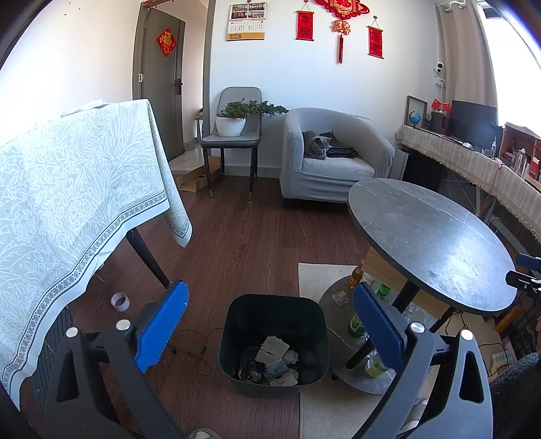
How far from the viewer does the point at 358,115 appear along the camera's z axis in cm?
151.3

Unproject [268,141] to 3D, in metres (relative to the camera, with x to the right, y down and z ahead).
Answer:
(0.002, -0.710, 1.707)

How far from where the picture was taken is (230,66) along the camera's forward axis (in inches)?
54.06

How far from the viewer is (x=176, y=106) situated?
2.23 metres

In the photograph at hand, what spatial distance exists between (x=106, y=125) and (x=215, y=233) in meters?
0.92

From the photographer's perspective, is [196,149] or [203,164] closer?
[203,164]

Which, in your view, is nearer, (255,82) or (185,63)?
(255,82)

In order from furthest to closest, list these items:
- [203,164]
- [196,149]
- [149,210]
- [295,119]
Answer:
[196,149]
[203,164]
[295,119]
[149,210]

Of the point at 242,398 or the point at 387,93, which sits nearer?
the point at 242,398

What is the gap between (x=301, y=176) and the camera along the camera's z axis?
1.22 meters

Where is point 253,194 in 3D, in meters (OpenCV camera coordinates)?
(-0.121, -0.225, 1.592)

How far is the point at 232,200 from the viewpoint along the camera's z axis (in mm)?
1507

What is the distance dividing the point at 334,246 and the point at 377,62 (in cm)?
163.3

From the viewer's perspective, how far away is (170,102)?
209.4 cm

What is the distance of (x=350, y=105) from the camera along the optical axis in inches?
58.01

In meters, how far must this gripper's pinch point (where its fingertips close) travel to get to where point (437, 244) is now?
0.34

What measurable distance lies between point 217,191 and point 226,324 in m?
1.34

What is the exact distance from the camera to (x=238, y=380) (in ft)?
0.96

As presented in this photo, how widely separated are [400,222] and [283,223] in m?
0.95

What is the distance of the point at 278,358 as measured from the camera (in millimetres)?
543

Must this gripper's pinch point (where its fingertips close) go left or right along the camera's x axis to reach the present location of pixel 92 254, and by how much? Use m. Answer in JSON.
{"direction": "left", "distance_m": 0.327}

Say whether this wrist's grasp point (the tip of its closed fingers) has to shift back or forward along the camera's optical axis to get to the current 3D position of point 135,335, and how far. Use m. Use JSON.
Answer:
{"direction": "back", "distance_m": 0.067}

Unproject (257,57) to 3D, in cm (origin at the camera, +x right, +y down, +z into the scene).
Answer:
(-9.1, -138.7, 132.1)

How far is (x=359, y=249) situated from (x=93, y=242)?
1.16 m

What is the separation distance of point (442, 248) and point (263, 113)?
1646 millimetres

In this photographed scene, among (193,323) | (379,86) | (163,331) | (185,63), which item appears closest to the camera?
(163,331)

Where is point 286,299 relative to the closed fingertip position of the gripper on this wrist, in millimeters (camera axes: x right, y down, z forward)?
(43, 148, 349)
